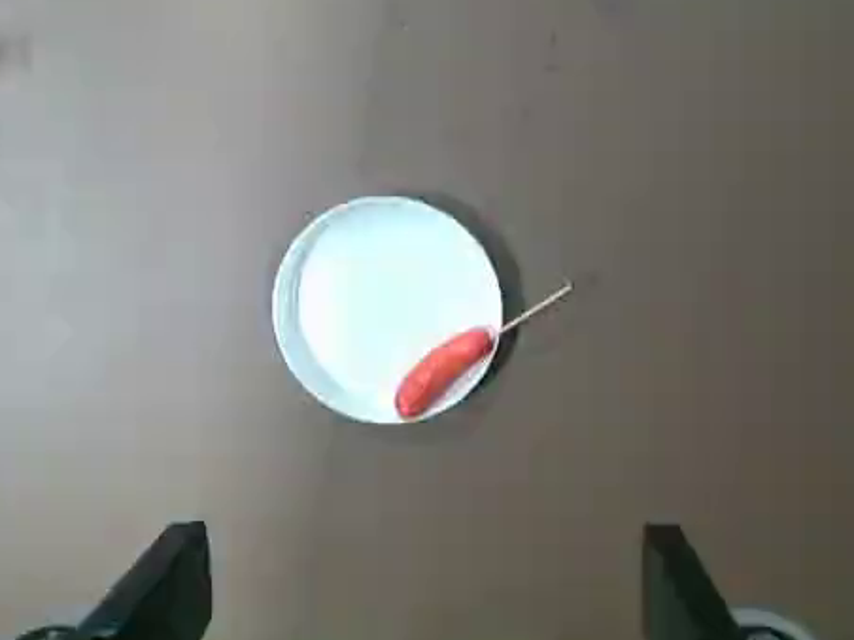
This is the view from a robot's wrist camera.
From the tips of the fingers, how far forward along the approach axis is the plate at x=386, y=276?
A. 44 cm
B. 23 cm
A. 44 cm
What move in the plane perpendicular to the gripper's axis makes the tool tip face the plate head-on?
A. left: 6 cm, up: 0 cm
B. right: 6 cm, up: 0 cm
A. left: 6 cm, up: 0 cm
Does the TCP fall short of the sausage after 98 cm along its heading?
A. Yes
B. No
B. No
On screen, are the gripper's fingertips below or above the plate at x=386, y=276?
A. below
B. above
A. below
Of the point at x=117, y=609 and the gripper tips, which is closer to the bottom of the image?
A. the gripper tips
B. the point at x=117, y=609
B. the point at x=117, y=609
